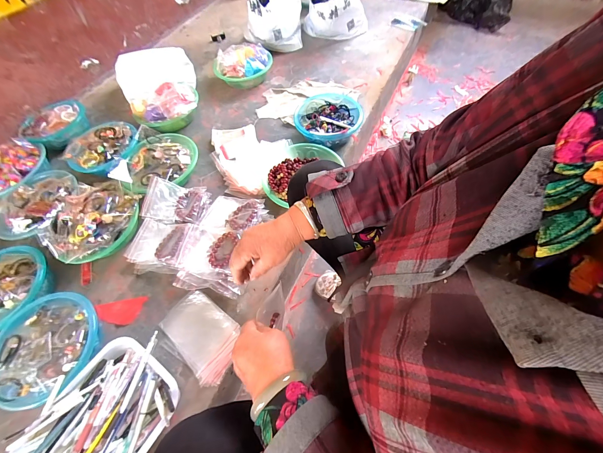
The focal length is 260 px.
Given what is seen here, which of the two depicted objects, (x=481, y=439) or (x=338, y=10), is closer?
(x=481, y=439)

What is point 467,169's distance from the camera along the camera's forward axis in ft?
0.777

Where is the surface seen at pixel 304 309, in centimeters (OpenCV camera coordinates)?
(1.0, 25.7, 80.7)

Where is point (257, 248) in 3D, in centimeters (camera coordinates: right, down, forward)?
(-6.2, 3.1, 36.5)

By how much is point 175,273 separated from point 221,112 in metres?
0.687

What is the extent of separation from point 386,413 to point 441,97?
144.3 cm

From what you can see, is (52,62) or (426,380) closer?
(426,380)

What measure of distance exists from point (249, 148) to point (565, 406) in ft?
2.946

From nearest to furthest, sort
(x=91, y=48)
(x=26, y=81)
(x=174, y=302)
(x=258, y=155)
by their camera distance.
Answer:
(x=174, y=302) < (x=258, y=155) < (x=26, y=81) < (x=91, y=48)

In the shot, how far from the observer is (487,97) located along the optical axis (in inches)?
9.39

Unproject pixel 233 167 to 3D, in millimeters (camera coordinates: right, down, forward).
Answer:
(-222, -193, 844)

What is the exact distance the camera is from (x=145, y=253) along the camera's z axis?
2.263 feet

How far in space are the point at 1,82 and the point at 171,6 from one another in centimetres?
92.7

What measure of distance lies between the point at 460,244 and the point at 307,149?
0.675 m

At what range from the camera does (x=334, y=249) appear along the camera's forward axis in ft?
1.654

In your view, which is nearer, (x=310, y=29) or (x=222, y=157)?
(x=222, y=157)

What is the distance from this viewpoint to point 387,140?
3.630ft

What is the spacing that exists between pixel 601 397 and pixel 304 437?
241 millimetres

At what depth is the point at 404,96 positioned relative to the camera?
1293 mm

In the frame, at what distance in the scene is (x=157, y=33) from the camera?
1.377 metres

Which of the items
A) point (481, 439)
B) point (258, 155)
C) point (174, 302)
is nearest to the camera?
point (481, 439)

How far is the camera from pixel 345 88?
103.6 cm

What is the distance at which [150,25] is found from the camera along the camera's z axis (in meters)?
1.364
